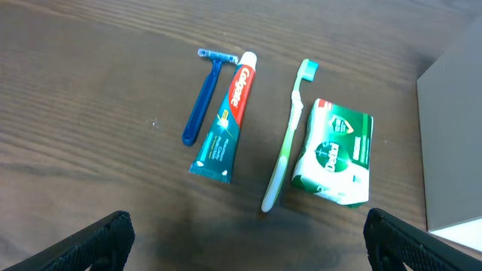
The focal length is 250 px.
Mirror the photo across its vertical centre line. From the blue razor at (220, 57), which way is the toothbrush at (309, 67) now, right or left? Left.
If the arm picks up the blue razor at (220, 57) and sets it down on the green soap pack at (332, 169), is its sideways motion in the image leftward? No.
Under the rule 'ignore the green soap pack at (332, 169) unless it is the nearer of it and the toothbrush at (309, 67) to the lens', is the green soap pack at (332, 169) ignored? No.
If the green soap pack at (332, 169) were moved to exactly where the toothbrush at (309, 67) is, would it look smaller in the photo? Yes.
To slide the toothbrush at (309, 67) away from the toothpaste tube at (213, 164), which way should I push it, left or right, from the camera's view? Right.
